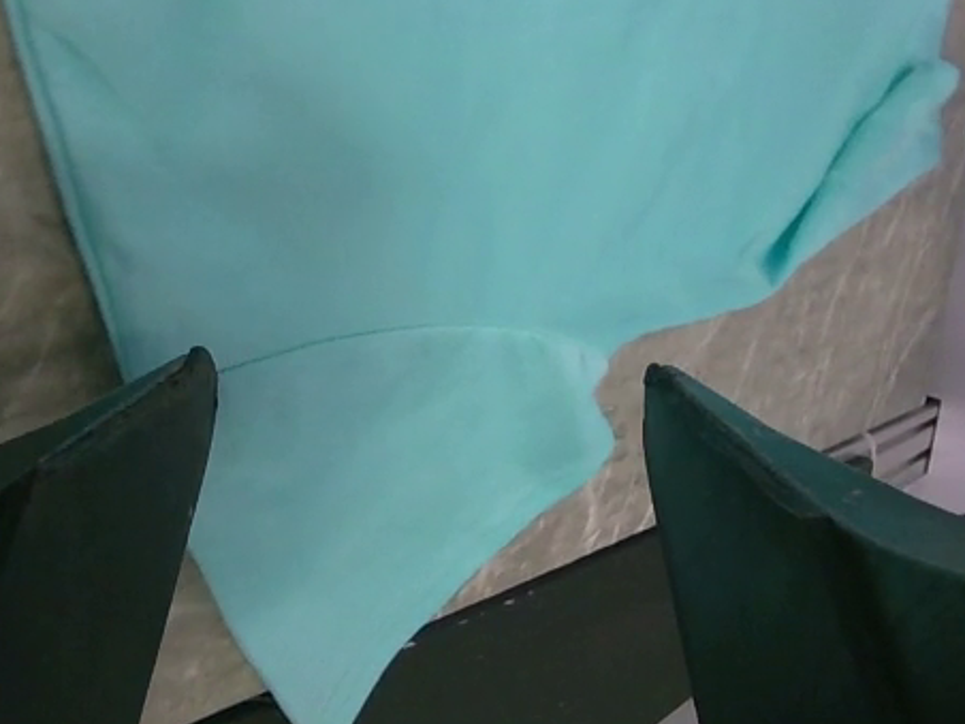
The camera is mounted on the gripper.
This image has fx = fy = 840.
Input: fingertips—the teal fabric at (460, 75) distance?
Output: 0.129 m
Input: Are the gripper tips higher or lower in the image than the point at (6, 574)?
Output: higher
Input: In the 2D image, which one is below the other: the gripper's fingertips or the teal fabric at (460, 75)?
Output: the gripper's fingertips
